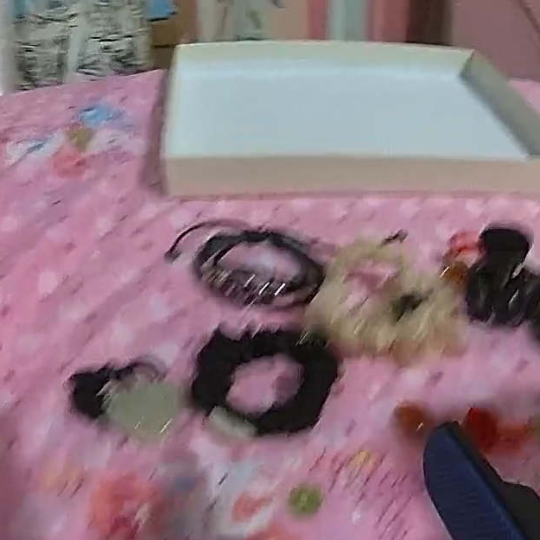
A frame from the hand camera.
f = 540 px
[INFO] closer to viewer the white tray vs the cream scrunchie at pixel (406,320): The cream scrunchie.
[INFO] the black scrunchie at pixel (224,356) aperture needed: 0.064m.
